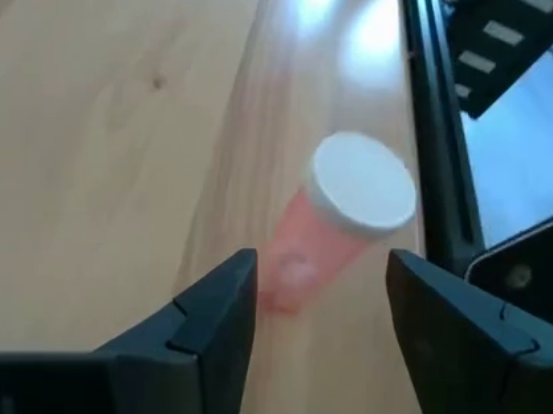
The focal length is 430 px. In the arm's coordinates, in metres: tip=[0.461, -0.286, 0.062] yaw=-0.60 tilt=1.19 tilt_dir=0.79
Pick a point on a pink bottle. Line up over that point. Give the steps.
Pink bottle: pixel (333, 228)
Where the gripper would land: (320, 273)
Error right in the picture ~ -0.004 m
Error up in the picture ~ 0.002 m
Picture right, in the arm's axes = (cos(yaw), sin(yaw)) = (cos(-0.60), sin(-0.60)) = (0.825, -0.565)
Picture up, in the arm's axes = (-sin(yaw), cos(yaw)) = (0.565, 0.825)
Move = error right * picture right + error up * picture up = -0.004 * (0.825, -0.565) + 0.002 * (0.565, 0.825) = (-0.002, 0.004) m
Target = tip + move = (0.461, -0.286) + (-0.002, 0.004) = (0.459, -0.282) m
Distance to move = sqrt((-0.002)**2 + 0.004**2) = 0.004 m
Lined up already (within 0.02 m)? 0.004 < 0.02, so yes
